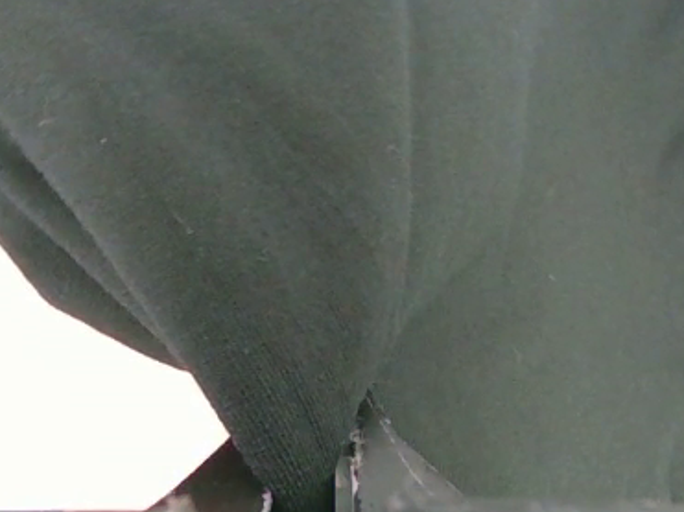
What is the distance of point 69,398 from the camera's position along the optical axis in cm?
38.2

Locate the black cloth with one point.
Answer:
(447, 197)

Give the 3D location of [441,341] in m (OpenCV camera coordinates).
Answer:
(0.028, 0.024, 0.204)

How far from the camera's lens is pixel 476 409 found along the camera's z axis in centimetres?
21.3

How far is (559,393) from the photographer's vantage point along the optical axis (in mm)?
236

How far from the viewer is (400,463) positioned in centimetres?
9.4

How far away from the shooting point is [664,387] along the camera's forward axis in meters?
0.26

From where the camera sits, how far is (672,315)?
25.6cm

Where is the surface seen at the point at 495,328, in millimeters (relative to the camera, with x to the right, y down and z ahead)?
(46, 22, 219)

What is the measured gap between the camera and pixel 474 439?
0.694 ft

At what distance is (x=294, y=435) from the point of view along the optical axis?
94mm
